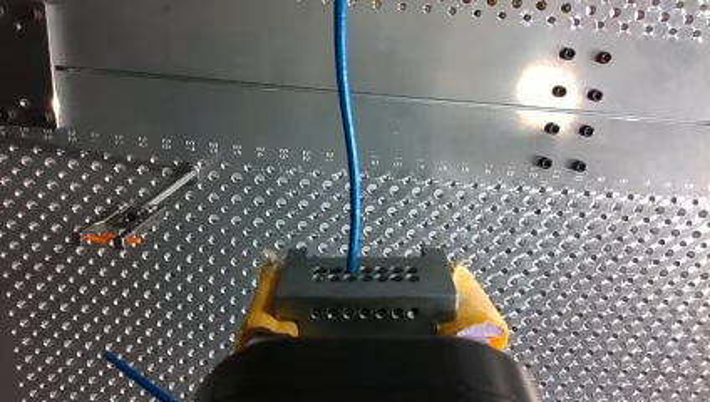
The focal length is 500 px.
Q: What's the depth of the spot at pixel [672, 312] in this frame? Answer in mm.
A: 489
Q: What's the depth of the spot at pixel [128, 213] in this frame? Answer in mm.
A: 326
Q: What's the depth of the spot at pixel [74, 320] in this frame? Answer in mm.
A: 485
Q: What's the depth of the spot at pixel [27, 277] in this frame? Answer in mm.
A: 470
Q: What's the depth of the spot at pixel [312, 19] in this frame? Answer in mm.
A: 403
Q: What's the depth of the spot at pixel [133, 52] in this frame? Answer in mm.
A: 410
